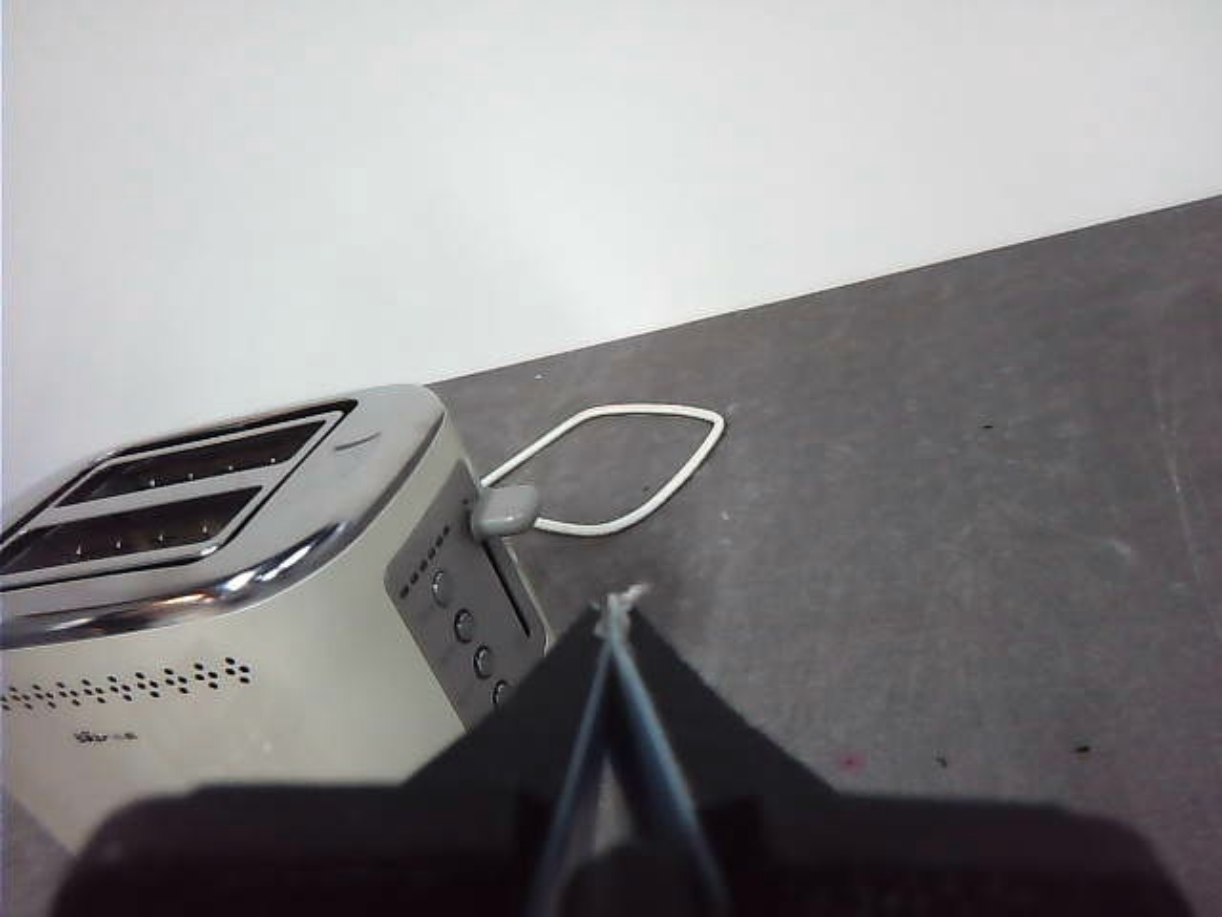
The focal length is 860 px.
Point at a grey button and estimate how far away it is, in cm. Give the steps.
Location: (501, 509)
Opposite edges: (471, 515), (537, 507)
Apparent span = √((537 − 471)² + (515 − 507)²) = 66 px
True span ≈ 2.9 cm
Depth = focal length × true span ÷ apparent span = 860 × 2.9 ÷ 66 = 37.8 cm
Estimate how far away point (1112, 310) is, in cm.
60.1
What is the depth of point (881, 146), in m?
0.718
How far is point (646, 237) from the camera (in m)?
0.790
